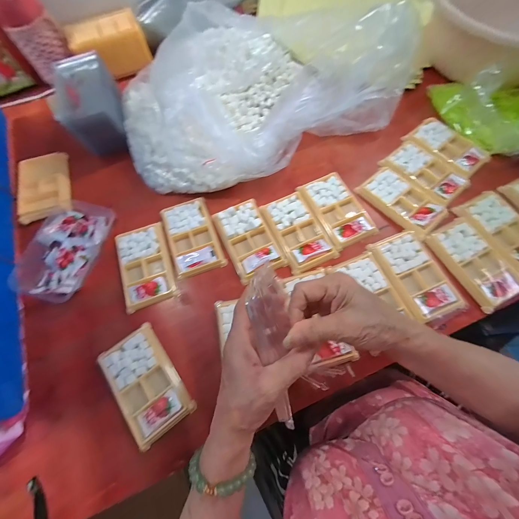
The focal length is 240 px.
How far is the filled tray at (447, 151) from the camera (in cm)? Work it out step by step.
Edges: (416, 127), (482, 165)
Actual span ≈ 14.3 cm
Span in the image = √((482 - 416)² + (165 - 127)²) = 76 px
Distance from the camera = focal length · actual span / span in the image = 240 · 14.3 / 76 = 45.2 cm
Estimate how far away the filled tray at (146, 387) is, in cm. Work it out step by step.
Edges: (118, 342), (168, 430)
Actual span ≈ 13.8 cm
Span in the image = √((168 - 118)² + (430 - 342)²) = 101 px
Distance from the camera = focal length · actual span / span in the image = 240 · 13.8 / 101 = 32.8 cm
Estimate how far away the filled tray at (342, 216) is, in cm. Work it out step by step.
Edges: (317, 179), (359, 240)
Actual span ≈ 12.7 cm
Span in the image = √((359 - 317)² + (240 - 179)²) = 74 px
Distance from the camera = focal length · actual span / span in the image = 240 · 12.7 / 74 = 41.2 cm
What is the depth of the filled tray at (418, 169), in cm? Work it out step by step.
Edges: (392, 152), (460, 193)
Actual span ≈ 14.3 cm
Span in the image = √((460 - 392)² + (193 - 152)²) = 79 px
Distance from the camera = focal length · actual span / span in the image = 240 · 14.3 / 79 = 43.4 cm
